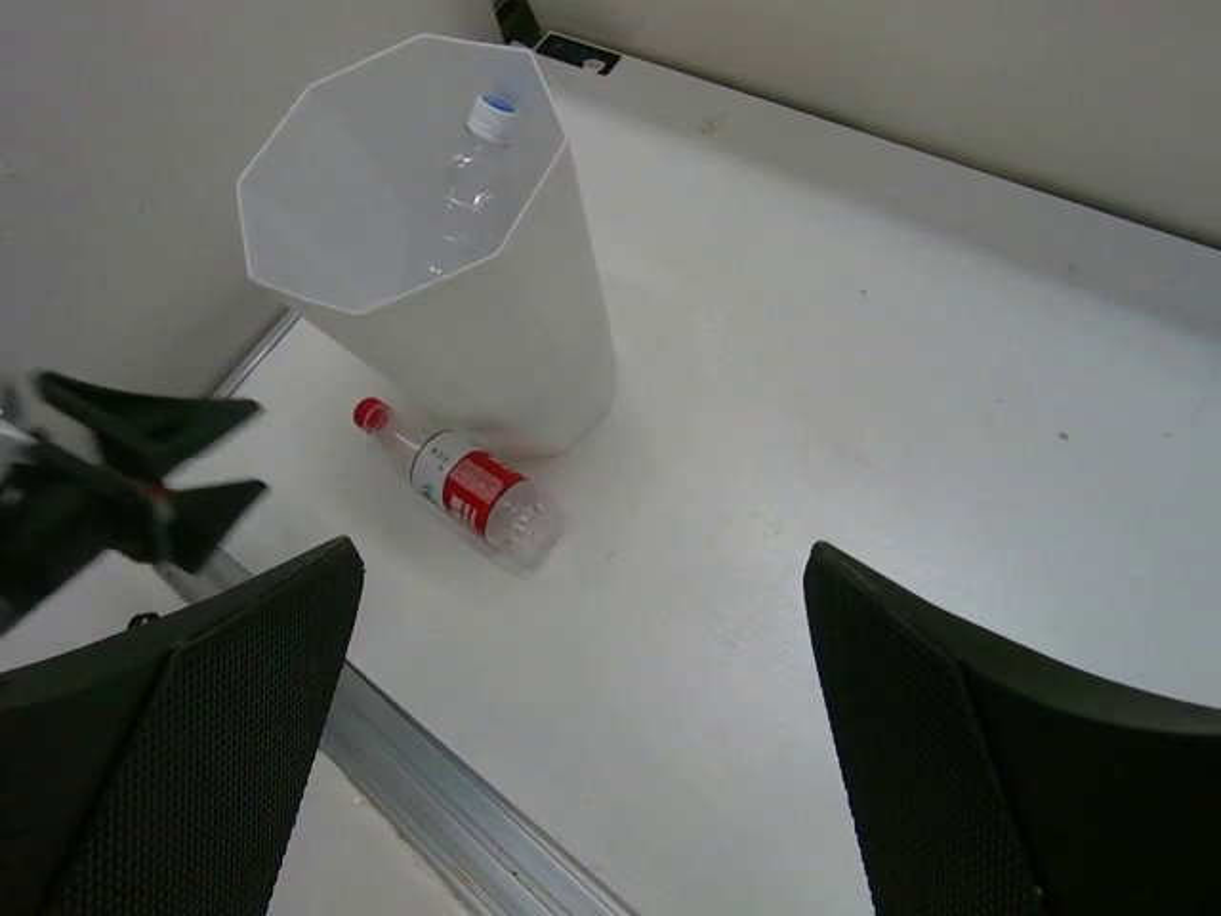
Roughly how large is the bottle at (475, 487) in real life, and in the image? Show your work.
True size ≈ 22.7 cm
Edges: (361, 403), (553, 545)
Apparent size = √((553 - 361)² + (545 - 403)²) = 239 px
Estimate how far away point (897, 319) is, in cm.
65.9
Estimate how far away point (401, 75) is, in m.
0.513
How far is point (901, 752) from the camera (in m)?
0.099
